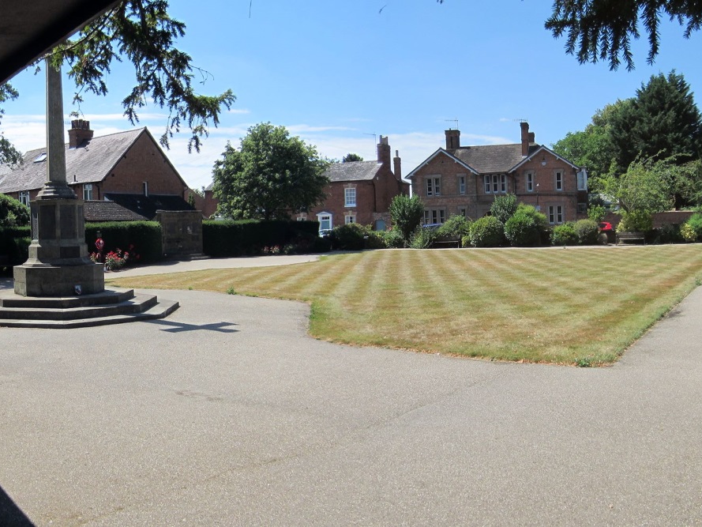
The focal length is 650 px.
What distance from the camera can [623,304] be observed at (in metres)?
14.1

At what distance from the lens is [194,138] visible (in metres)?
8.62

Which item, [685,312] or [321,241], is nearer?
[685,312]

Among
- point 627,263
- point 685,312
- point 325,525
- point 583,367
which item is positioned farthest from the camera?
point 627,263

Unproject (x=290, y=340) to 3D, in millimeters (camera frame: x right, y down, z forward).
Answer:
(-1007, 1282, 10849)

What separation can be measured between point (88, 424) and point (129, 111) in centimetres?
401

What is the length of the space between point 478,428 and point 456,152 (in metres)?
59.3

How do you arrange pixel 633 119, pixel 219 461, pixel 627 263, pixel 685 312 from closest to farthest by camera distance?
pixel 219 461 → pixel 685 312 → pixel 627 263 → pixel 633 119

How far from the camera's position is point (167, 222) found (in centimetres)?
3888

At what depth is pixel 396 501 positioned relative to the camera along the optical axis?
441 centimetres

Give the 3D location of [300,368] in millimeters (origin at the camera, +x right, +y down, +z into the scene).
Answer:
(-677, 1404, 8668)

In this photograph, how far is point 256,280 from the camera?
72.0 feet

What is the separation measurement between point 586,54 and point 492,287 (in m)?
14.1

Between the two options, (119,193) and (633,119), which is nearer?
(119,193)

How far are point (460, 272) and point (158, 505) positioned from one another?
1972cm

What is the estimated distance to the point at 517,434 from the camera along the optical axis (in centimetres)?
574

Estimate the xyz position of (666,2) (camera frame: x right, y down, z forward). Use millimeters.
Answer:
(1867, -1545, 3886)

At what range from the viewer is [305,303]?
1623cm

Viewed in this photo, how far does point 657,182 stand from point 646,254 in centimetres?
1753

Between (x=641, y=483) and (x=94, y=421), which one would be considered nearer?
(x=641, y=483)

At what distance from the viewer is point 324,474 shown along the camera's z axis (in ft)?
16.0

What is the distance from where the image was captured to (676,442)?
5474 mm

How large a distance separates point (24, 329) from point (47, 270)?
2427mm
